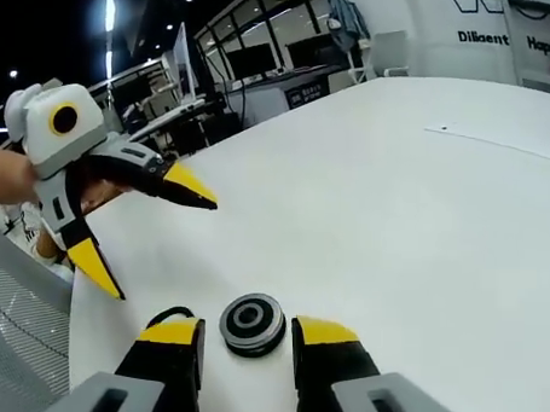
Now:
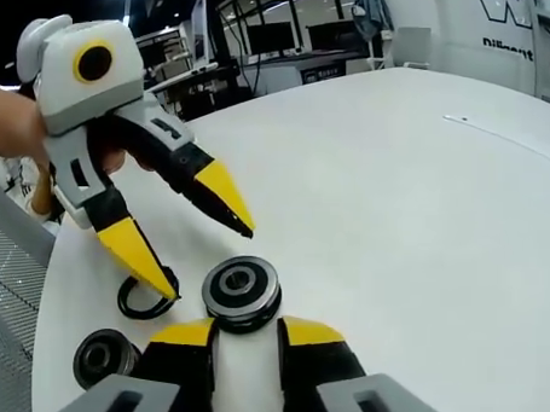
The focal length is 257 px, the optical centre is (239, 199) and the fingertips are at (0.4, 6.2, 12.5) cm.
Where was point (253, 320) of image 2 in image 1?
[264, 346]
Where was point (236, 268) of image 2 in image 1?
[246, 305]
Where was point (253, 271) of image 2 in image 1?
[260, 306]
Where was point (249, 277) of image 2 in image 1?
[258, 311]
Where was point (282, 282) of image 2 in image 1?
[285, 311]
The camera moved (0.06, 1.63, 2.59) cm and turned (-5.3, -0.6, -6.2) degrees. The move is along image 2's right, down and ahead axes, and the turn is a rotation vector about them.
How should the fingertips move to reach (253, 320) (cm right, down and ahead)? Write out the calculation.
Same point in image 1: (264, 346)
Lens distortion: too large to triangulate
Depth by eye ≈ 11.8 cm
Right of the camera ≈ 0.7 cm
Down from the camera ≈ 6.0 cm
From the fingertips = (right, down, depth) − fingertips = (0.7, 6.0, 11.8) − (0.4, 6.2, 12.5) = (0.3, -0.2, -0.7) cm
Would closing now pinch that exact spot? yes
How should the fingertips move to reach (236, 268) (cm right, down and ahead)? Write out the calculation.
Same point in image 1: (246, 305)
Lens distortion: too large to triangulate
Depth by eye ≈ 13.8 cm
Right of the camera = (x − centre x) × depth ÷ focal length = (236 − 239) × 13.8 ÷ 257 = -0.2 cm
Down from the camera = (y − centre y) × depth ÷ focal length = (268 − 199) × 13.8 ÷ 257 = 3.7 cm
From the fingertips = (right, down, depth) − fingertips = (-0.2, 3.7, 13.8) − (0.4, 6.2, 12.5) = (-0.6, -2.5, 1.3) cm
Would closing now pinch that exact spot? no
